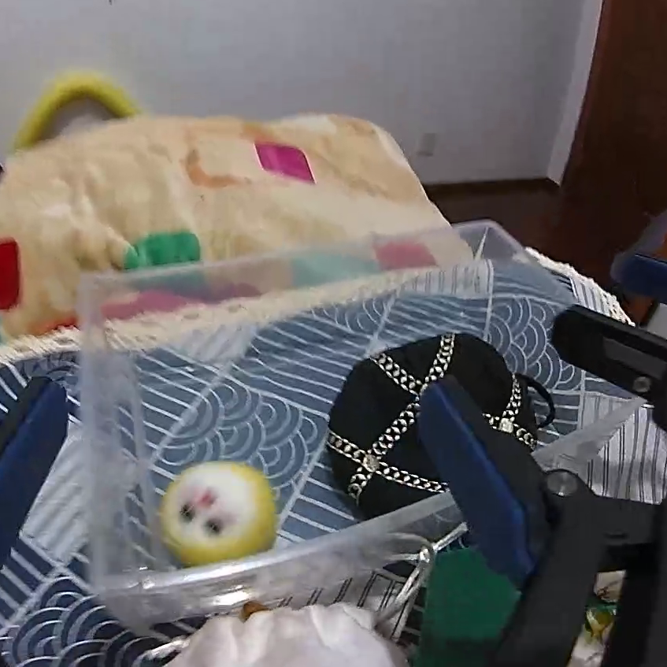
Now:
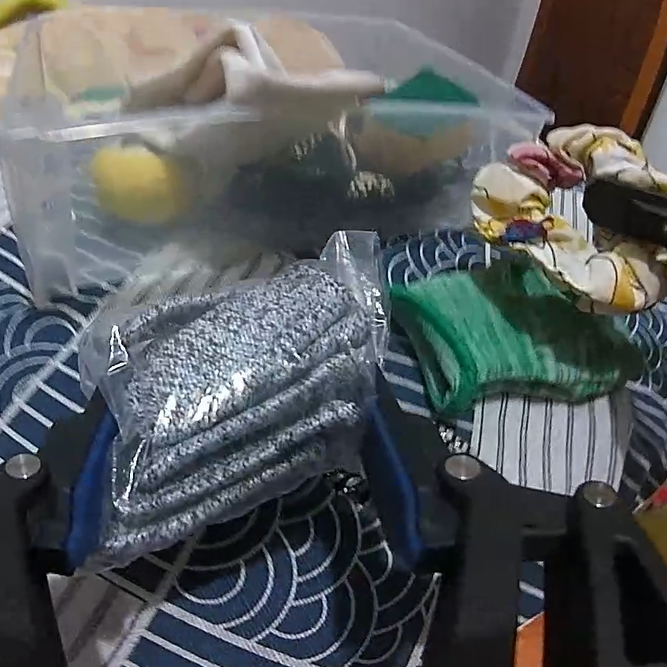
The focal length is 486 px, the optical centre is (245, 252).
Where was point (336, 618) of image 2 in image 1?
out of view
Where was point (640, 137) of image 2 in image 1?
out of view
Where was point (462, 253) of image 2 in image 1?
hidden
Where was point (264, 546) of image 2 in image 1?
out of view
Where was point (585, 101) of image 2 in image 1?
[644, 152]
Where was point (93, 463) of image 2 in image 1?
out of view
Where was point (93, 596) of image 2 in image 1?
out of view
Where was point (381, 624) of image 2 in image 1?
out of view
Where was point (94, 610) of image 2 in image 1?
out of view
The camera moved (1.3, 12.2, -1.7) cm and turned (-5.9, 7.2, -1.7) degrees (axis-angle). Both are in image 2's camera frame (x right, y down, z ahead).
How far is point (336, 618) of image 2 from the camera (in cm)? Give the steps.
Match in image 1: out of view, so can't triangulate
Depth by eye ~ 10.2 cm
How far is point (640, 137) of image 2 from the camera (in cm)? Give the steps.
Match in image 1: out of view, so can't triangulate
Depth by eye ~ 100.3 cm
